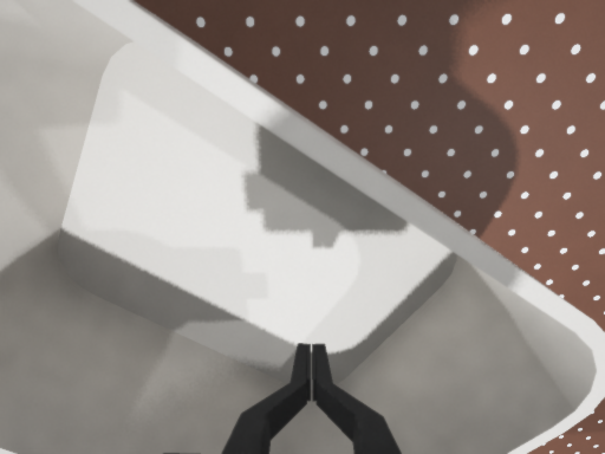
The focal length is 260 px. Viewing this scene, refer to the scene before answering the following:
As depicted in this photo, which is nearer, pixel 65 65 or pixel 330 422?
pixel 65 65

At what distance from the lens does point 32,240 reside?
14.3 cm

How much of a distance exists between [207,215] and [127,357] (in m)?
0.103

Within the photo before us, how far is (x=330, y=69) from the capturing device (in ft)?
0.406

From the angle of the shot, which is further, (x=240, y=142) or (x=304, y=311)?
(x=304, y=311)

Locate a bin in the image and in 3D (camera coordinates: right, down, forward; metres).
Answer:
(239, 265), at (-0.041, 0.025, 0.165)

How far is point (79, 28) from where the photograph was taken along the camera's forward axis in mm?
98

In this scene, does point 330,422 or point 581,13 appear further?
point 330,422

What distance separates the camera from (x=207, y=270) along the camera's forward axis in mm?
167

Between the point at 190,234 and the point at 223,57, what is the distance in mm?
98

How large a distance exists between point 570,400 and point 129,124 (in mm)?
220

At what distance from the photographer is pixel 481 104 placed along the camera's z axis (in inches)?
5.02

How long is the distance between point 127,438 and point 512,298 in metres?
0.198

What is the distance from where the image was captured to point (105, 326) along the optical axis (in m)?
0.166

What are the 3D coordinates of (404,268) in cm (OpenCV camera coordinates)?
(6.5, 2.7, 16.2)

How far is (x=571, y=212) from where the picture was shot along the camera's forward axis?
147 millimetres

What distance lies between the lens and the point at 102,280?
17.4cm

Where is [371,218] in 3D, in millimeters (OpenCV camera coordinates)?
(40, -5, 150)
